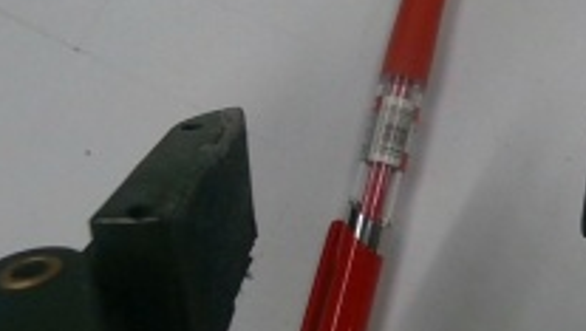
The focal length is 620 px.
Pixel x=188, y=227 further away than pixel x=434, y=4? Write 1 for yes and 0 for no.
0
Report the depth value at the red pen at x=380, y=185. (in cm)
14.6
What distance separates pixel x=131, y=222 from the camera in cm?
7.6
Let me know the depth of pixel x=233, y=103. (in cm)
17.4
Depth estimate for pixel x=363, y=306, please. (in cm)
14.2
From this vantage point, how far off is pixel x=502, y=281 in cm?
13.9
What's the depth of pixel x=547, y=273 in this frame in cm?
13.6
